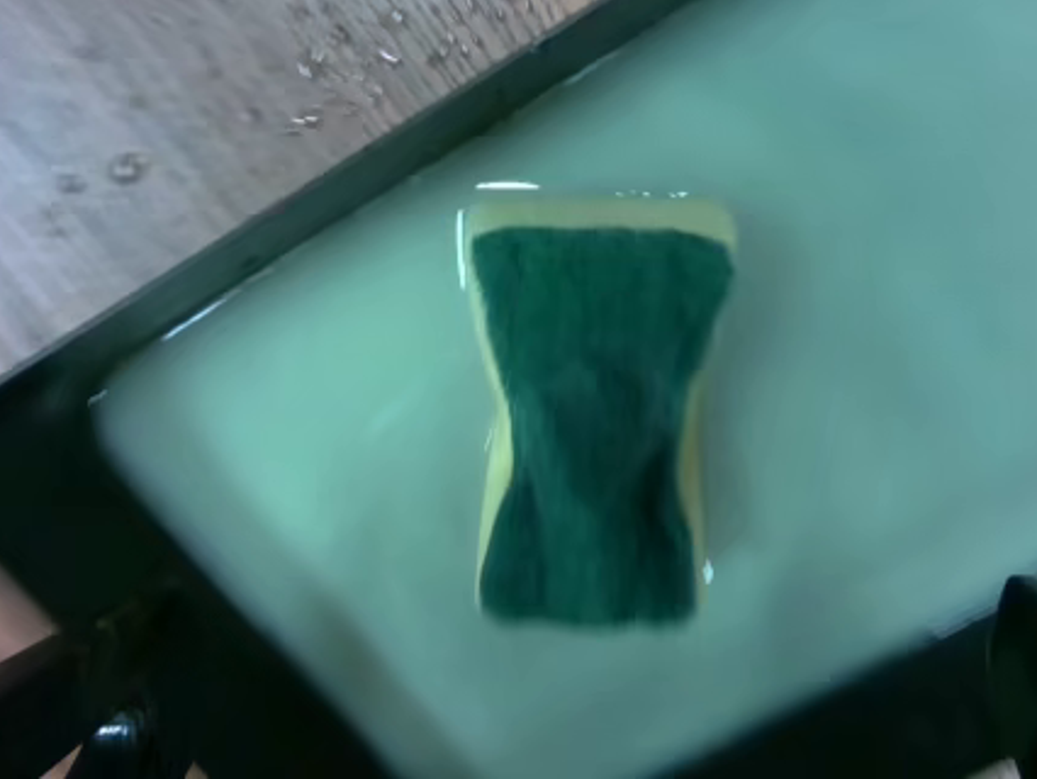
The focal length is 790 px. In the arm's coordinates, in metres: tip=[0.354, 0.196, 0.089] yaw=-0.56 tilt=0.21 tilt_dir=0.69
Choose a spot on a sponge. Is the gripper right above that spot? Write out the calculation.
Sponge: at (600, 276)
Going straight down, the gripper lands at: (571, 420)
Offset right in the picture ≈ 0.006 m
Offset up in the picture ≈ 0.030 m
Picture right, in the arm's axes = (cos(yaw), sin(yaw)) = (cos(-0.56), sin(-0.56)) = (0.847, -0.531)
Picture up, in the arm's axes = (-sin(yaw), cos(yaw)) = (0.531, 0.847)
Move = offset right · picture right + offset up · picture up = 0.006 · (0.847, -0.531) + 0.030 · (0.531, 0.847) = (0.021, 0.022) m
Goal = tip + move = (0.354, 0.196) + (0.021, 0.022) = (0.375, 0.218) m
Distance to move = √(0.021² + 0.022²) = 0.030 m
Lined up (within 0.02 m)? 0.030 ≥ 0.02, so no
